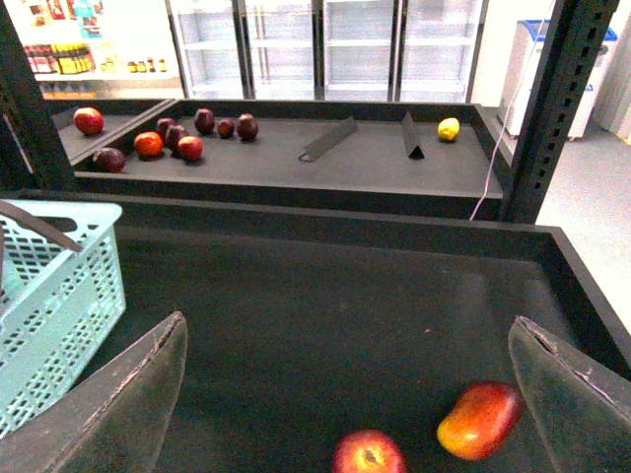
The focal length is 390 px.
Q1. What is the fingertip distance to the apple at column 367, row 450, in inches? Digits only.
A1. 14.4

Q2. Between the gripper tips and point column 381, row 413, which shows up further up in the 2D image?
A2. the gripper tips

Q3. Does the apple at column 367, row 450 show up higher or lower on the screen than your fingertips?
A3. lower

